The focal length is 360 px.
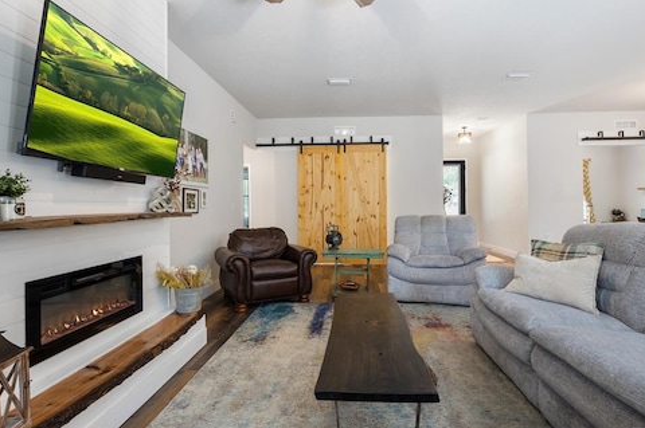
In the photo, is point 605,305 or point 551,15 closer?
point 605,305

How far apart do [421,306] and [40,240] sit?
340 centimetres

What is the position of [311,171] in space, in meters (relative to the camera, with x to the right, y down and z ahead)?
(-0.20, -0.81, 6.59)

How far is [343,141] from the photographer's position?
6509 millimetres

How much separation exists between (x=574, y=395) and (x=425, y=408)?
2.56ft

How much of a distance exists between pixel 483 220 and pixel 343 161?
455 cm

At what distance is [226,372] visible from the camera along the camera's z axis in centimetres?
256

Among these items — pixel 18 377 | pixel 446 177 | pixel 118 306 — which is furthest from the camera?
pixel 446 177

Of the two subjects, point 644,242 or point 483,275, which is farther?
point 483,275

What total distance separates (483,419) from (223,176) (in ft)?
13.4

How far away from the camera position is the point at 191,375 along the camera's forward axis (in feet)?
8.38

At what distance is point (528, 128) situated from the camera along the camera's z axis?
636cm

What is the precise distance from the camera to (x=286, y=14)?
2.88m

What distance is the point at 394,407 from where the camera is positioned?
209 centimetres

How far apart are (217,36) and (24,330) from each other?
2748mm

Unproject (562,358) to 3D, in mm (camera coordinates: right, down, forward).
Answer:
(1137, 681, 1681)

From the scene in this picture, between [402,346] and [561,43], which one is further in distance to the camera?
[561,43]

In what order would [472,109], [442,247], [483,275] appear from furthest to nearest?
[472,109], [442,247], [483,275]

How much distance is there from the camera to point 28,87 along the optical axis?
166 centimetres

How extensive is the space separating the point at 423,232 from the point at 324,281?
5.54ft

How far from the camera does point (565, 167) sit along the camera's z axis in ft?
20.8

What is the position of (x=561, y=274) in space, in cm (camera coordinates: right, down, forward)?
(158, 39, 233)

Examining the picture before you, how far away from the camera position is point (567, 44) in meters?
3.42
